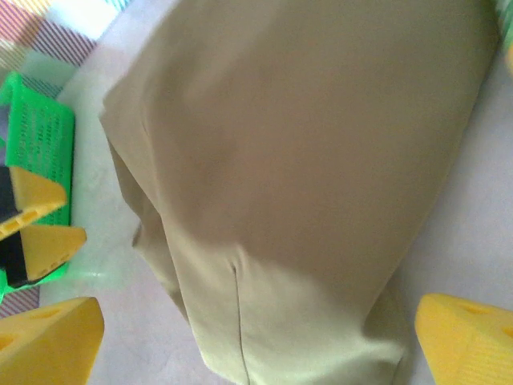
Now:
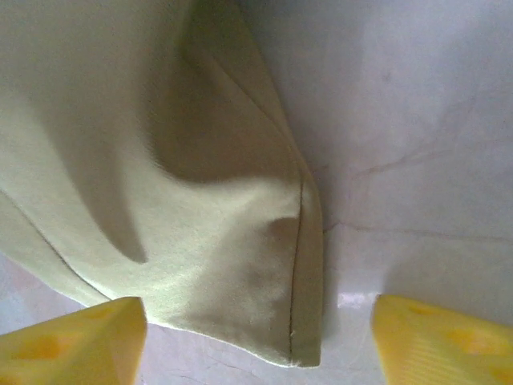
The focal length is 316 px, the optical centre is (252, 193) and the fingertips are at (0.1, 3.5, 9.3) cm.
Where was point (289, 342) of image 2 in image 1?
out of view
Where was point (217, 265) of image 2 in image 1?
[335, 375]
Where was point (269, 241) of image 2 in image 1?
[375, 372]
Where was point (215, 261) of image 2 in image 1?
[336, 372]
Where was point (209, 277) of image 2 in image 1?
[325, 381]
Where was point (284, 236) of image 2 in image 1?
[384, 372]
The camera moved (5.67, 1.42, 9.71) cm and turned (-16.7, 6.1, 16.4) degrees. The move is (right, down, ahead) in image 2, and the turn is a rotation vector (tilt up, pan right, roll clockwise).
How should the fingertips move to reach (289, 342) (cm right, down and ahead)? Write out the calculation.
Same point in image 1: out of view, so can't triangulate
Depth ≈ 11.0 cm
Right of the camera = (x - centre x) * depth / focal length = (289 - 252) * 11.0 / 316 = 1.3 cm
Down from the camera = (y - centre y) * depth / focal length = (342 - 193) * 11.0 / 316 = 5.2 cm
Offset = (right, down, depth) - fingertips = (1.3, 5.2, 11.0) - (0.1, 3.5, 9.3) = (1.2, 1.7, 1.7) cm
Between the fingers? no
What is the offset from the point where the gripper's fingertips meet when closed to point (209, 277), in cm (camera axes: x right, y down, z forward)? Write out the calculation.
Same point in image 1: (325, 381)
Lens distortion: small
Corrected for the turn = (325, 381) rotated by (16.7, -6.1, -16.4) degrees = (316, 251)
Disparity in x = 316 - 209 = 107 px
Pixels from centre = 316 - 252 = 64 px
Depth = (focal length * move right - pixels from centre * move ahead) / disparity = (316 * 5.67 - 64 * 9.71) / 107 = (1791.72 - 621.44) / 107 = 1170.28 / 107 = 10.9 cm
Right of the camera = (x - centre x) * depth / focal length = (209 - 252) * 10.9 / 316 = -1.5 cm
Down from the camera = (y - centre y) * depth / focal length = (277 - 193) * 10.9 / 316 = 2.9 cm
Offset = (right, down, depth) - fingertips = (-1.5, 2.9, 10.9) - (0.1, 3.5, 9.3) = (-1.6, -0.6, 1.6) cm
Between the fingers? no
